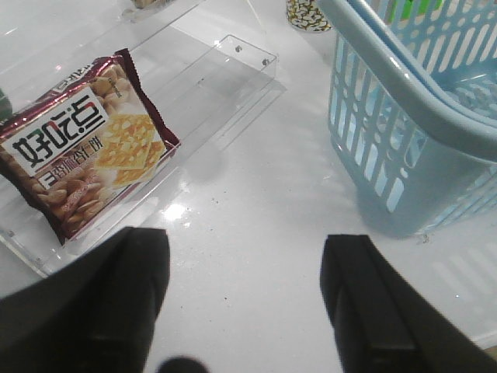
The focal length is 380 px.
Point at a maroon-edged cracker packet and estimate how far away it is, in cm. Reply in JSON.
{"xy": [92, 139], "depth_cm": 33.0}
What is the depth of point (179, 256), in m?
0.358
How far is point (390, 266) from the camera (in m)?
0.095
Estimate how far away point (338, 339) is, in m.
0.093
